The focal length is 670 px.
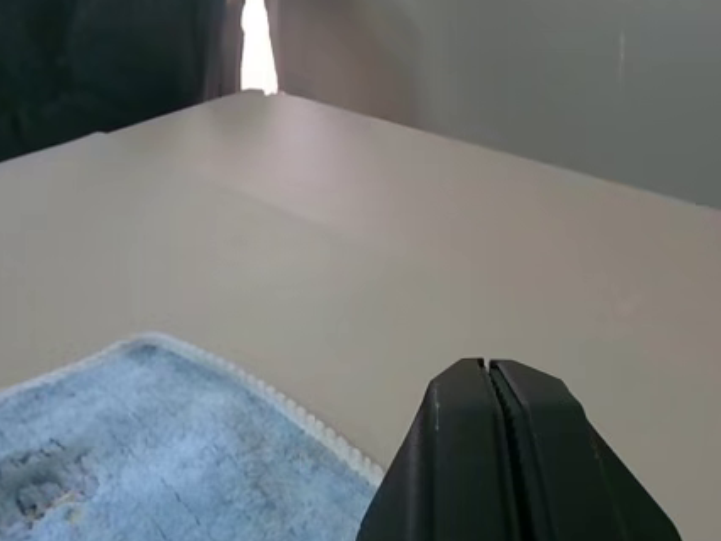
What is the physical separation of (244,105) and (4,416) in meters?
0.566

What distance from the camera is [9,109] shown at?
0.891m

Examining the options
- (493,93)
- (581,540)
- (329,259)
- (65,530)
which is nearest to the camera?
(581,540)

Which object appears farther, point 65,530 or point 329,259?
point 329,259

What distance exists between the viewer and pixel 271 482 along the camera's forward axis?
0.263 m

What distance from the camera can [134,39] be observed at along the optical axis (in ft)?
2.729

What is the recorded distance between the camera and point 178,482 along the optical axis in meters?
0.270

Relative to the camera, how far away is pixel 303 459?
27.2 centimetres

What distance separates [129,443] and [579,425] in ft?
0.862

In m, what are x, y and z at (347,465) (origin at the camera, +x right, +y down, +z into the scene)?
(-0.005, 0.079, 0.266)

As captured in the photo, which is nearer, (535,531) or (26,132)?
(535,531)

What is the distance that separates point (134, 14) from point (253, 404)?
676 mm

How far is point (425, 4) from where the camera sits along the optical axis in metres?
0.824

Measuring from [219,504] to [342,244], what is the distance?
0.770 feet

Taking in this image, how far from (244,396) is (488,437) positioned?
253mm

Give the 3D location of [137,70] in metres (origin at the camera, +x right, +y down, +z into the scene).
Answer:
(-0.264, -0.238, 0.835)

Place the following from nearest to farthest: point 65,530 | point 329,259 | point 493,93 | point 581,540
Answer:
1. point 581,540
2. point 65,530
3. point 329,259
4. point 493,93

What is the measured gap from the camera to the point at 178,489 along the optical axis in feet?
0.876

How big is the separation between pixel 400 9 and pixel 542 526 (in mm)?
856

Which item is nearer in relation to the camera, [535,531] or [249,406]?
[535,531]

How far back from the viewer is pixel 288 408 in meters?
0.300

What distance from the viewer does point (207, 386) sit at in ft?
1.053

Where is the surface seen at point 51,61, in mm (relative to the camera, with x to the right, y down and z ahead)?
(-381, -258, 874)
